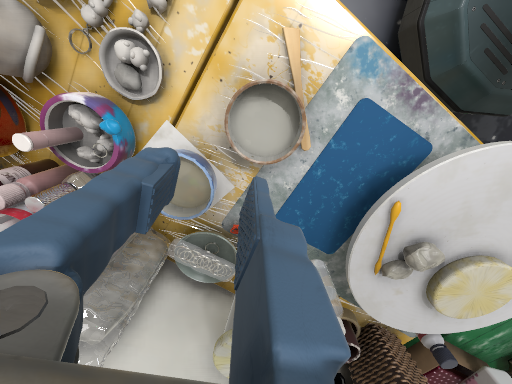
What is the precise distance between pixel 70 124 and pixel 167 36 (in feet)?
0.522

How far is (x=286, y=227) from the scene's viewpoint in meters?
0.087

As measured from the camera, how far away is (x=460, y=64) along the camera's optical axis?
49.5 centimetres

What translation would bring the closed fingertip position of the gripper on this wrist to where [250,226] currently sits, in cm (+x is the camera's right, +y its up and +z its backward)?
(0.5, -1.4, 4.8)

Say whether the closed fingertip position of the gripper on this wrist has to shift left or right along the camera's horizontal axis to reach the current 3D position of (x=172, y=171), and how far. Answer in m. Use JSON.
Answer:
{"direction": "left", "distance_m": 0.039}

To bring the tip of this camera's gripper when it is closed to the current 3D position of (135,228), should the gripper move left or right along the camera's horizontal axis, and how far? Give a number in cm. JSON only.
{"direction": "left", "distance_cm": 4.9}

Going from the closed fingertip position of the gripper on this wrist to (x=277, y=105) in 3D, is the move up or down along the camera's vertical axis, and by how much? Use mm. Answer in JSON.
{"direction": "up", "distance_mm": 95}

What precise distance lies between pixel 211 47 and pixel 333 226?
28.2cm

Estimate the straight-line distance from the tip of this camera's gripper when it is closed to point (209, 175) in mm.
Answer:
97

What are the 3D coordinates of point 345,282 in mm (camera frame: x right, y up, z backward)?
(156, -157, -353)

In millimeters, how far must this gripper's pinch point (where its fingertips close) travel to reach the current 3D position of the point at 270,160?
86

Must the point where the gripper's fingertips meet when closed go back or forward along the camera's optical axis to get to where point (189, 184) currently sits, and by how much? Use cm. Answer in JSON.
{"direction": "forward", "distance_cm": 11.3}

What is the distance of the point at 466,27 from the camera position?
0.462m

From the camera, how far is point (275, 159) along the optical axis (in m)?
0.218

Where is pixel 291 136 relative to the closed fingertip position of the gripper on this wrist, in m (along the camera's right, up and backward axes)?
(0.048, 0.065, -0.087)

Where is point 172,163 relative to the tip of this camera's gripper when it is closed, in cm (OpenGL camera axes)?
(-3.9, 1.8, 3.0)

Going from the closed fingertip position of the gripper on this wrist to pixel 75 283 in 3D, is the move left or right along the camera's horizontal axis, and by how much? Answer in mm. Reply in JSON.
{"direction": "left", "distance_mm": 32}

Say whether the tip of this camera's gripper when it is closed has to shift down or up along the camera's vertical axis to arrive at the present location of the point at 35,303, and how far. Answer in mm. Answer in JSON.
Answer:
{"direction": "down", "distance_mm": 19}

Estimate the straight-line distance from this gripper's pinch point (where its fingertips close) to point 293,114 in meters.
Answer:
0.126

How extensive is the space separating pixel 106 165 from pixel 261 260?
0.259 metres
